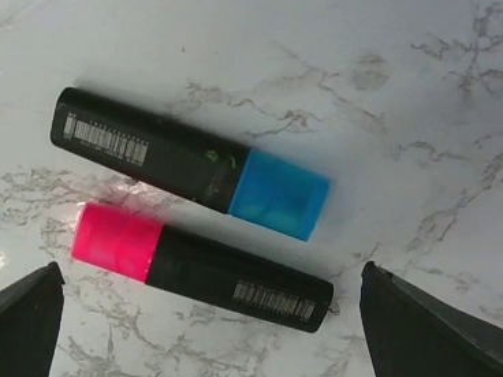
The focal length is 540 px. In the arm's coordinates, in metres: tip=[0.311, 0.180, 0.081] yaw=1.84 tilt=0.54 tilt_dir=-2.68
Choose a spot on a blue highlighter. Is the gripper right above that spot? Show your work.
Blue highlighter: pixel (241, 180)
Spot straight below the gripper: (227, 216)
Offset right in the picture ≈ 0.005 m
Offset up in the picture ≈ 0.014 m
Picture right, in the arm's axes = (cos(yaw), sin(yaw)) = (cos(1.84), sin(1.84)) = (-0.266, 0.964)
Picture up, in the arm's axes = (-sin(yaw), cos(yaw)) = (-0.964, -0.266)
Move = offset right × picture right + offset up × picture up = 0.005 × (-0.266, 0.964) + 0.014 × (-0.964, -0.266) = (-0.015, 0.001) m
Goal = tip + move = (0.311, 0.180) + (-0.015, 0.001) = (0.296, 0.181) m
Length of the move = √((-0.015)² + 0.001²) = 0.015 m
Lined up (within 0.02 m)? 0.015 < 0.02, so yes
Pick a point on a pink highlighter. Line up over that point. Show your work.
Pink highlighter: pixel (138, 247)
Spot straight below the gripper: (227, 216)
Offset right in the picture ≈ -0.034 m
Offset up in the picture ≈ -0.015 m
Picture right, in the arm's axes = (cos(yaw), sin(yaw)) = (cos(1.84), sin(1.84)) = (-0.266, 0.964)
Picture up, in the arm's axes = (-sin(yaw), cos(yaw)) = (-0.964, -0.266)
Move = offset right × picture right + offset up × picture up = -0.034 × (-0.266, 0.964) + (-0.015) × (-0.964, -0.266) = (0.024, -0.029) m
Goal = tip + move = (0.311, 0.180) + (0.024, -0.029) = (0.335, 0.151) m
Length of the move = √(0.024² + (-0.029)²) = 0.038 m
Lined up before the move (within 0.02 m)? 0.038 ≥ 0.02, so no
